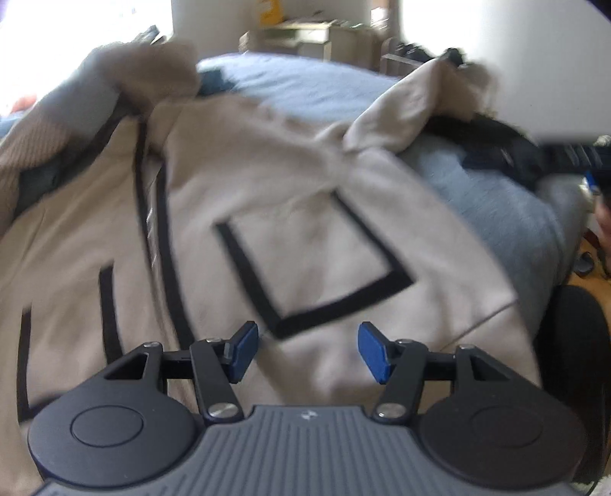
> Looking at this photo, what's the depth of the grey bed @ (305, 88)? Answer in millimetres.
591 mm
> How far back from the lens is the point at (537, 169)? Answer in millimetres.
338 mm
> Can you tell me whether the point at (259, 376) or the beige jacket @ (313, 214) is closer to the camera?
The point at (259, 376)
